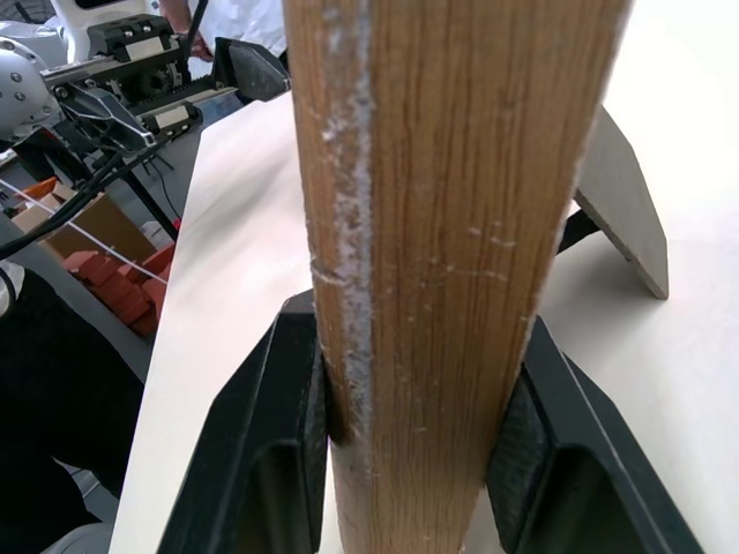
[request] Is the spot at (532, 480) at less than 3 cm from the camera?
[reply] No
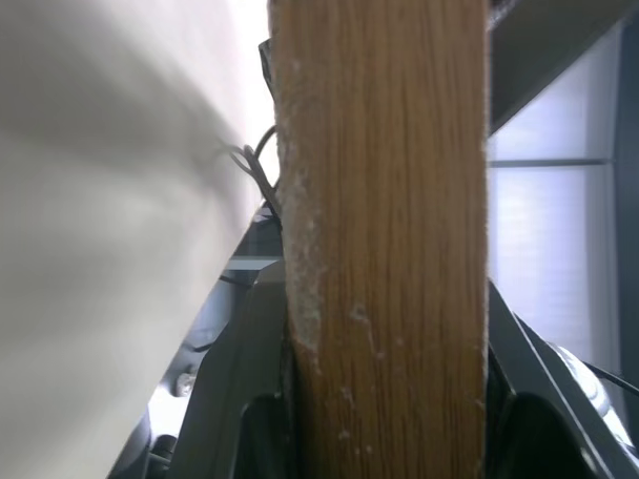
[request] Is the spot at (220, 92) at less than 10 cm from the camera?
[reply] No
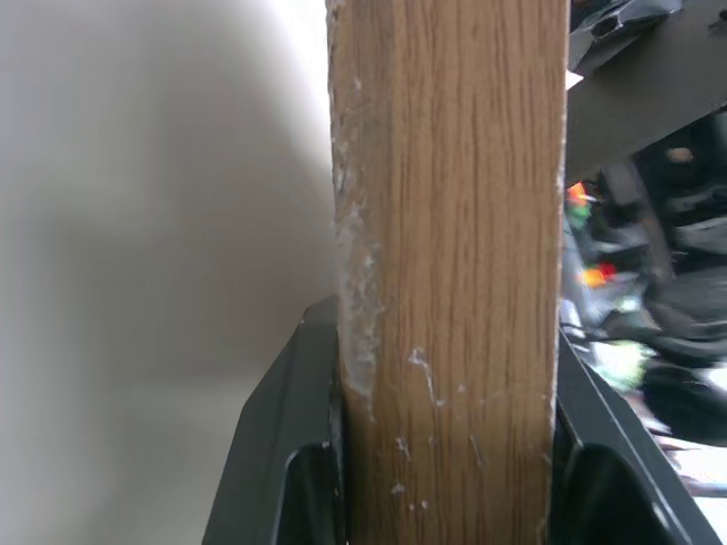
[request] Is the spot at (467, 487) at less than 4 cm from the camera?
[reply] No
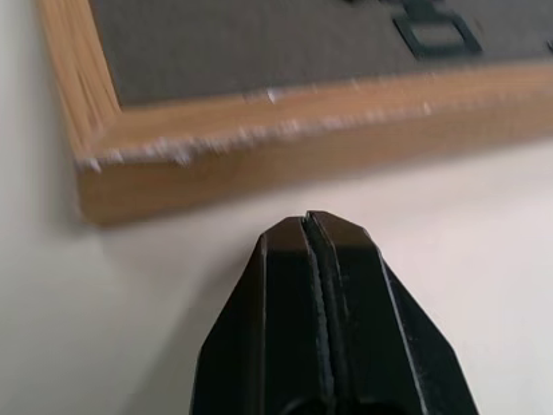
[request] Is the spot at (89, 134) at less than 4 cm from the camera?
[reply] No
